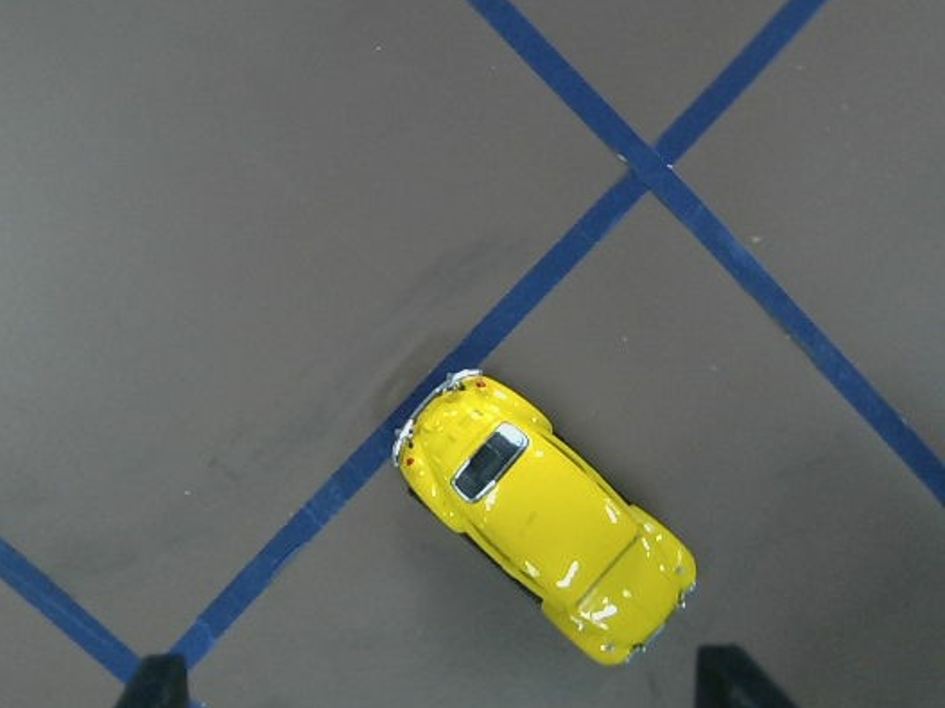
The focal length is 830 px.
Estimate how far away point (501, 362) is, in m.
0.276
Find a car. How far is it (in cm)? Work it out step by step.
Location: (476, 452)
Edges: (422, 403), (664, 625)
Apparent span = sqrt((664 - 422)**2 + (625 - 403)**2) = 328 px
Physical span ~ 10.5 cm
Depth = focal length * physical span / apparent span = 830 * 10.5 / 328 = 26.6 cm
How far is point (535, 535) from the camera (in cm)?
24.5
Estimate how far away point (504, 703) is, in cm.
28.7
